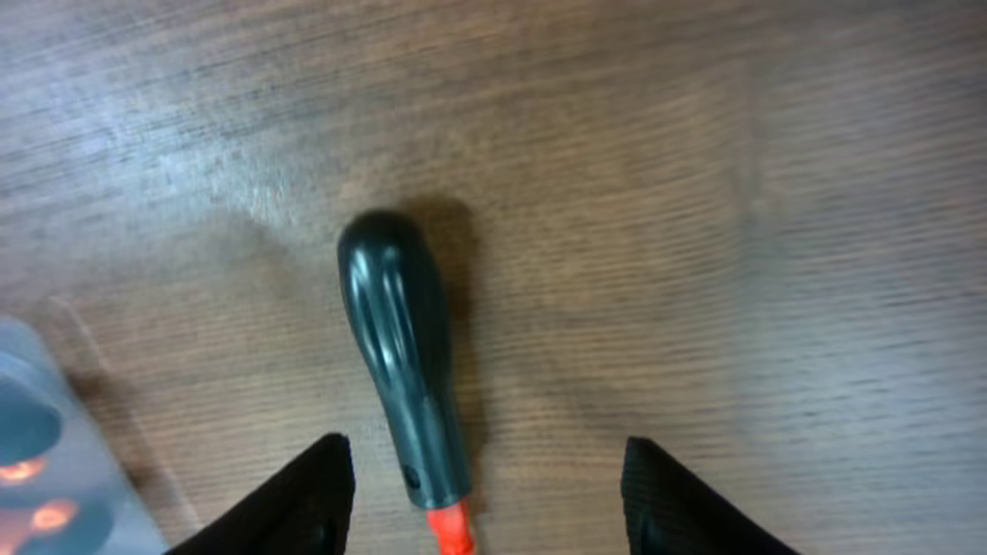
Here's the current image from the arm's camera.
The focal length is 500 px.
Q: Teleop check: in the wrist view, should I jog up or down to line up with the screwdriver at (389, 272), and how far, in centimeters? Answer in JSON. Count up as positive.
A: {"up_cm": 2.8}
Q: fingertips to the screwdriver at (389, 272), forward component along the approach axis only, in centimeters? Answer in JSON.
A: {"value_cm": 2.5}
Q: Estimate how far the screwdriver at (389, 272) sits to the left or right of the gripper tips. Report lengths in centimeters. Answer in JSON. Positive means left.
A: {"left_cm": 2.1}
